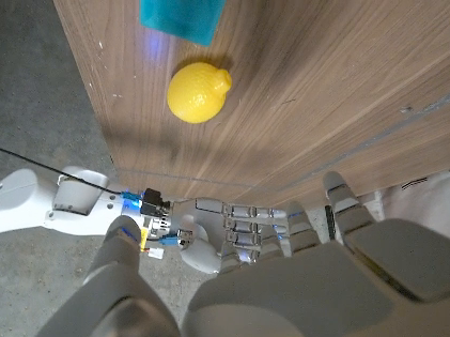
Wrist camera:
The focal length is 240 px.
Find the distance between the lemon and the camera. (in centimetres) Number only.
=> 26.0
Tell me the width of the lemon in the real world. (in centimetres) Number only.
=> 6.7
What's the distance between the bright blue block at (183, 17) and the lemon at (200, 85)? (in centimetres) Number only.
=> 9.2
